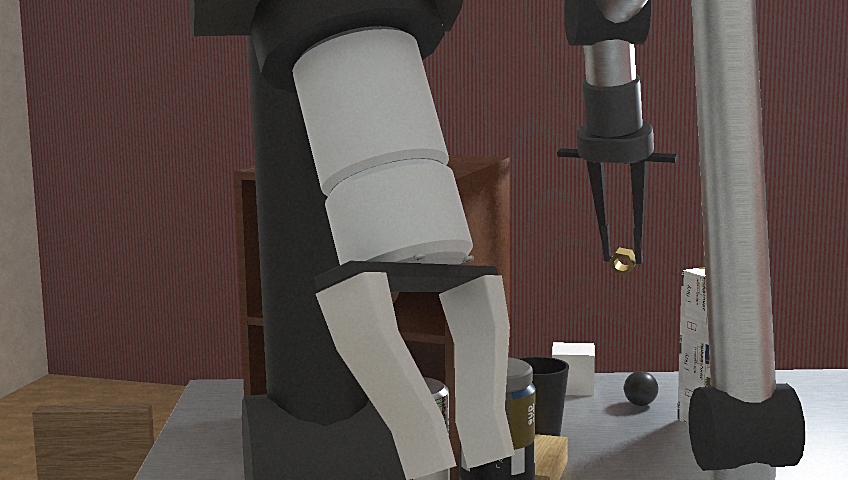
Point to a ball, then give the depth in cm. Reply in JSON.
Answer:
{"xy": [641, 388], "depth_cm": 136.1}

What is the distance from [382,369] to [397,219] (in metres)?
0.061

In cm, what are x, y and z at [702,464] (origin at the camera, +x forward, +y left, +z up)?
(95.2, -22.3, -17.9)

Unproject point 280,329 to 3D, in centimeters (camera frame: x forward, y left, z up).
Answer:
(88.6, 10.7, -6.7)

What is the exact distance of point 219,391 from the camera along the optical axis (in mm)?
1452

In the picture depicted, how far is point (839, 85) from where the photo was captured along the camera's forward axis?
3566 millimetres

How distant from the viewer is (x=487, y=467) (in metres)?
1.044

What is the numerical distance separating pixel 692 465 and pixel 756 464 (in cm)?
27.5

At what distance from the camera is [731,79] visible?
94.6cm

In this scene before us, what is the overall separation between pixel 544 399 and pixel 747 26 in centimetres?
45.1

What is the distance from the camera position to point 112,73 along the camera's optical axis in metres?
4.261

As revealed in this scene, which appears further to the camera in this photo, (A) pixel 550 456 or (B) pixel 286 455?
(A) pixel 550 456

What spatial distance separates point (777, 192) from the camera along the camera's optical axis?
12.066ft

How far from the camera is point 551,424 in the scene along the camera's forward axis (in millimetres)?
1233

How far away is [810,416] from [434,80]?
8.902 ft

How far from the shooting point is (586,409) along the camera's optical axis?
137.2 centimetres

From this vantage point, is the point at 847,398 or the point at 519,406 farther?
the point at 847,398

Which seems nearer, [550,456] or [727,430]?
[727,430]
